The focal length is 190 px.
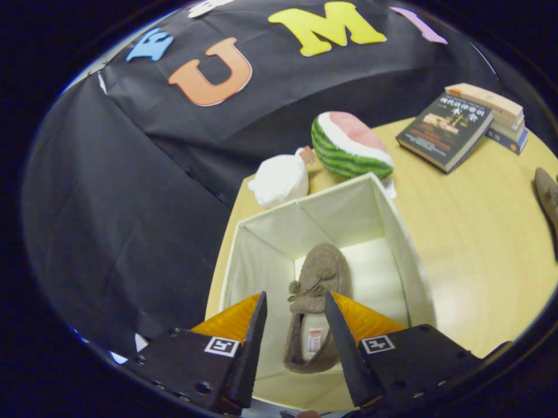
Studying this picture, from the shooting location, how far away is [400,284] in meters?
0.20

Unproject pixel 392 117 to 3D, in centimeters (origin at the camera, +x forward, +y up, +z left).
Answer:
(52.9, 40.6, -41.6)

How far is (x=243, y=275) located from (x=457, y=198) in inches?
15.99

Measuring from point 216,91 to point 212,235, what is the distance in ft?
2.50

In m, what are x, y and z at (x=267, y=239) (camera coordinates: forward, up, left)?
(0.302, -0.057, 0.020)

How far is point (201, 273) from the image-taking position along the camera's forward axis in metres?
0.83

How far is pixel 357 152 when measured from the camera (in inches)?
12.07

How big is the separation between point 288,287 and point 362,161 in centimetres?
28.9

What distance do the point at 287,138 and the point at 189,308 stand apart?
1000 millimetres

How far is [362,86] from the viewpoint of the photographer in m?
0.47

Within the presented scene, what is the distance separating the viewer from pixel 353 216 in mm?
245

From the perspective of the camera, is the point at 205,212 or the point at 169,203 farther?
the point at 205,212

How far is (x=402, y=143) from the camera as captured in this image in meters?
0.38

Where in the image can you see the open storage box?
(414,273)

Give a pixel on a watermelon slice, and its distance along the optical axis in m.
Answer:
[350,145], 0.314 m

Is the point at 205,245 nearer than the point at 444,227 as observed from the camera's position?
No

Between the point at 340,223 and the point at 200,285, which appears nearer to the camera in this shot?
the point at 340,223

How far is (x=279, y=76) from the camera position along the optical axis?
19.35 inches

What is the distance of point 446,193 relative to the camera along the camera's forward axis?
0.25 meters

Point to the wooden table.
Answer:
(481, 232)
